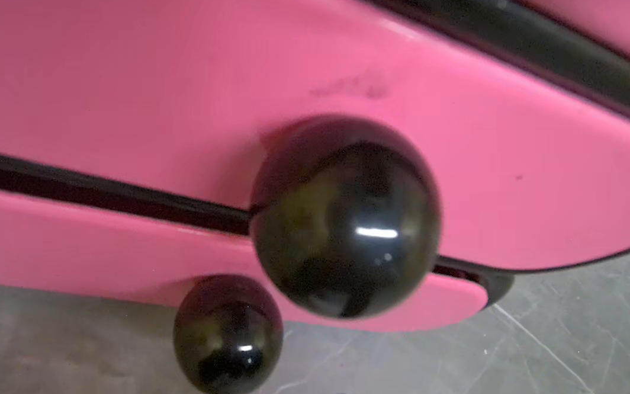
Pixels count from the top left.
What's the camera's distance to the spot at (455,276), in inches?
4.4

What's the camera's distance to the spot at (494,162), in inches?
3.0

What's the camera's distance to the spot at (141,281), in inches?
3.8

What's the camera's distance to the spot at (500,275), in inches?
4.5

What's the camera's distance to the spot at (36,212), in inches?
2.8

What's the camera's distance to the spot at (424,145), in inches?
2.8

